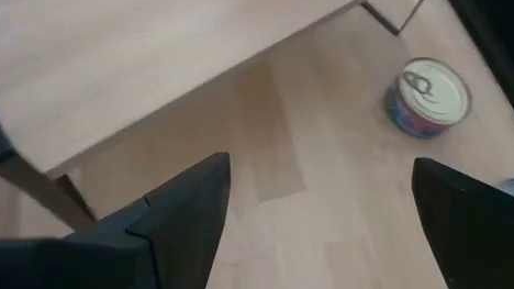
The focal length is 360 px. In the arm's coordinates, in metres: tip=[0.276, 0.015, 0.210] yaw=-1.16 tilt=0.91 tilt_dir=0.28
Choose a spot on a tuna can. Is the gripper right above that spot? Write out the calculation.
Tuna can: pixel (428, 99)
Going straight down, the gripper lands at: (263, 264)
Gap right in the picture ~ 0.162 m
Gap up in the picture ~ 0.159 m
Picture right, in the arm's axes = (cos(yaw), sin(yaw)) = (cos(-1.16), sin(-1.16)) = (0.399, -0.917)
Picture up, in the arm's axes = (-sin(yaw), cos(yaw)) = (0.917, 0.399)
Move = gap right * picture right + gap up * picture up = 0.162 * (0.399, -0.917) + 0.159 * (0.917, 0.399) = (0.210, -0.085) m
Goal = tip + move = (0.276, 0.015) + (0.210, -0.085) = (0.486, -0.070) m
Length of the move = sqrt(0.210**2 + (-0.085)**2) = 0.227 m
Lined up (within 0.02 m)? 0.227 >= 0.02, so no
